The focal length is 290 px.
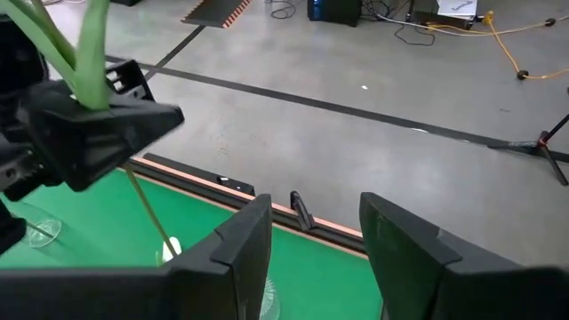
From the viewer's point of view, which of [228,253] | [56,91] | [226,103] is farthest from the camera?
[226,103]

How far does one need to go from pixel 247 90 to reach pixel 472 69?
1701 mm

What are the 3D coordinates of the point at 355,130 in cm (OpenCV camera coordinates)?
(45.6, -18.5, 182.8)

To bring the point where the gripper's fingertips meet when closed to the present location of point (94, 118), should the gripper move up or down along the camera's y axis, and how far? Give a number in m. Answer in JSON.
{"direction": "up", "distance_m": 0.045}

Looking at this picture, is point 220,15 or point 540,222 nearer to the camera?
point 540,222

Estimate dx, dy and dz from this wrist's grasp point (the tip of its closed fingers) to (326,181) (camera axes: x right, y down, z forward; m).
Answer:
(0.229, 0.106, 1.484)

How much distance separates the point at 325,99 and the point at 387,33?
3.422 feet

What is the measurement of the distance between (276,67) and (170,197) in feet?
6.315

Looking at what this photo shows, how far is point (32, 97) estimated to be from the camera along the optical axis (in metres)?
0.185

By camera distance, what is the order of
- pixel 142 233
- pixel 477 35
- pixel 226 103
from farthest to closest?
pixel 477 35
pixel 226 103
pixel 142 233

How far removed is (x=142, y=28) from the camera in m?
2.844

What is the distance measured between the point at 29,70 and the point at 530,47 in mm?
3105

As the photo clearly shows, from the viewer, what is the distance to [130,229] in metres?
0.532

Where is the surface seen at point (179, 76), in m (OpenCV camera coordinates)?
(-0.840, -0.670, 2.306)

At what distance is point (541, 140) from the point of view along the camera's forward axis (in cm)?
163.0

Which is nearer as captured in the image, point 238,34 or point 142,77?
point 142,77

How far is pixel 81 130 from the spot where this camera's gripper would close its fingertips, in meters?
0.166

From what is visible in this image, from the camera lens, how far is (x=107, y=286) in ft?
0.110

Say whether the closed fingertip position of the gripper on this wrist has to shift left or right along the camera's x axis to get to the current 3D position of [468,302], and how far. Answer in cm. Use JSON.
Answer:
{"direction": "right", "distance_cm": 2.3}

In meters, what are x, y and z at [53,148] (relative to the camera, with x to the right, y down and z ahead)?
(-0.142, -0.007, 0.176)

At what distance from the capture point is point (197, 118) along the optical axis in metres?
1.967

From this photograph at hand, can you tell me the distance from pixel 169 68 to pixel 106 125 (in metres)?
2.467

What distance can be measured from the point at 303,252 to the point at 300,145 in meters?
1.301

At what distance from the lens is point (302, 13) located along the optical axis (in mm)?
2830

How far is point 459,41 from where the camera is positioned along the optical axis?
238.5 centimetres

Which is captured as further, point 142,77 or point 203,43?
point 203,43

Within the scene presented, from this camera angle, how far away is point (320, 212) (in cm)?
147.4
